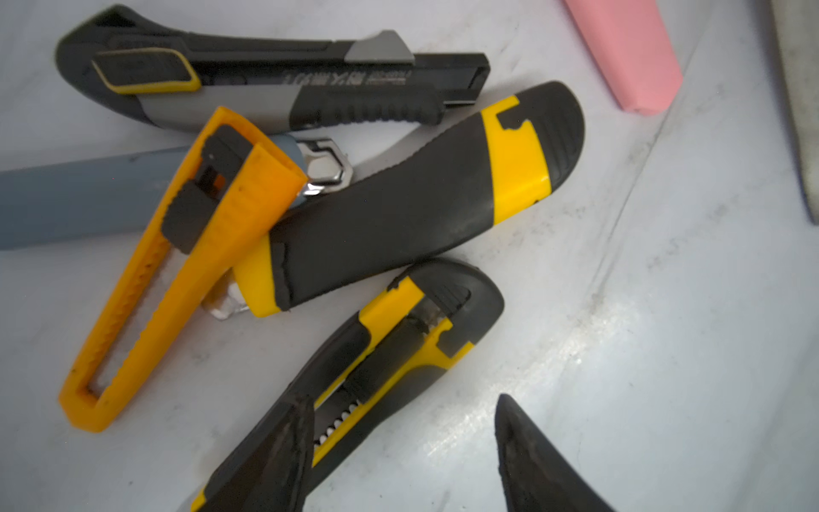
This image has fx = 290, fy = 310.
Question: how far forward along the approach axis is the black-and-yellow art knife at [399, 350] relative to the finger tips
I need it in mm.
Answer: 18 millimeters

Question: Where does the black-and-yellow art knife at [399, 350] sit laterally compared with the fingertips? I need it in mm.
Answer: left 2 millimeters

